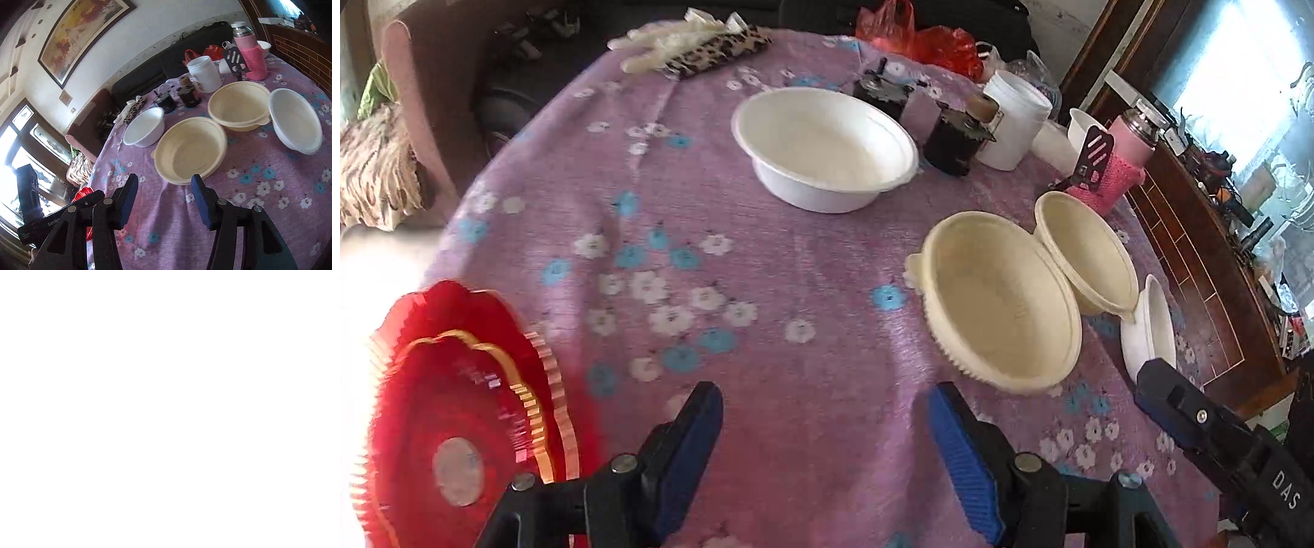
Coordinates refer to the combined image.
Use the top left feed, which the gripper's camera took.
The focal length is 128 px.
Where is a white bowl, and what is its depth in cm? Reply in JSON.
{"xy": [144, 129], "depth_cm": 43.6}
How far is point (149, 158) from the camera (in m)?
0.350
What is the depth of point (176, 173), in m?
0.262
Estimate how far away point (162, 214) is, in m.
0.221
